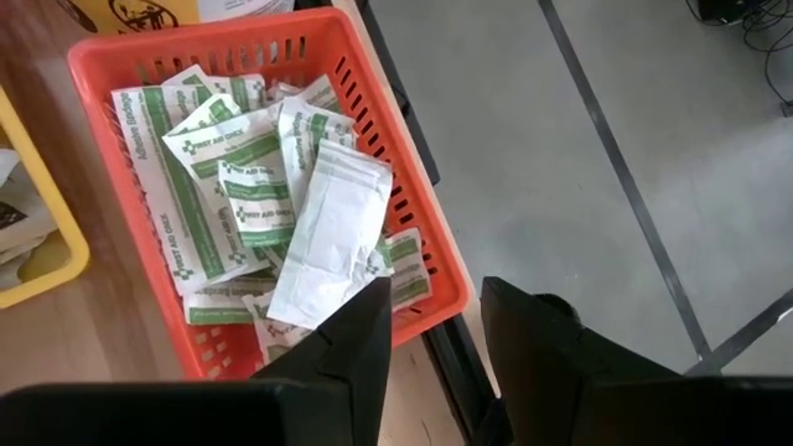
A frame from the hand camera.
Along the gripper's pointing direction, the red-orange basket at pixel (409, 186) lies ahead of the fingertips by 8 centimetres.
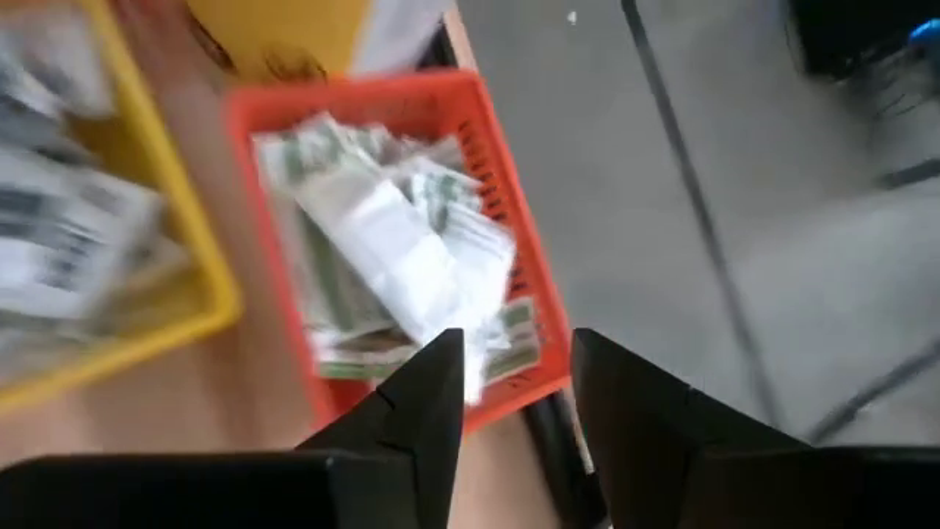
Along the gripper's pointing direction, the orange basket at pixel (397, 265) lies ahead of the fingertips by 8 centimetres.
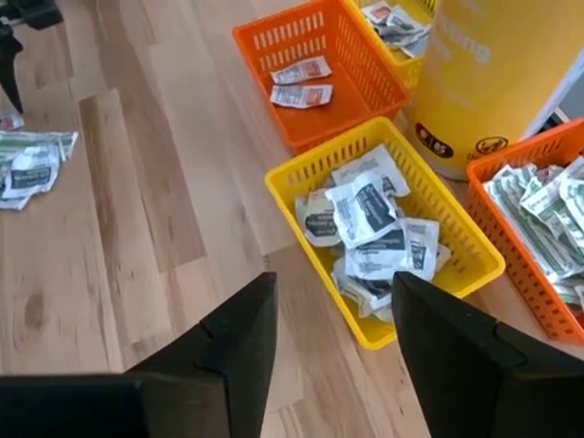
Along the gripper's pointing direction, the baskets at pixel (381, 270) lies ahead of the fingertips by 15 centimetres.
